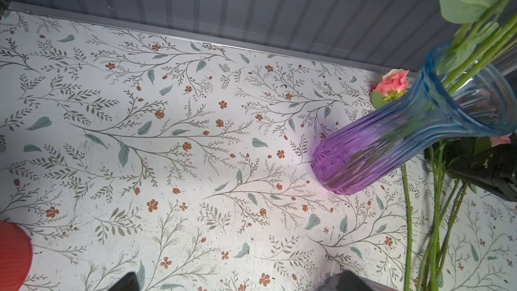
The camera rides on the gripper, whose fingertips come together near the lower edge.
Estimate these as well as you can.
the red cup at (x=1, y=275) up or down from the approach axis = down
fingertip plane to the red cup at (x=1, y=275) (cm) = 8.6
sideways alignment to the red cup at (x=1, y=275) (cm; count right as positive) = -25.0
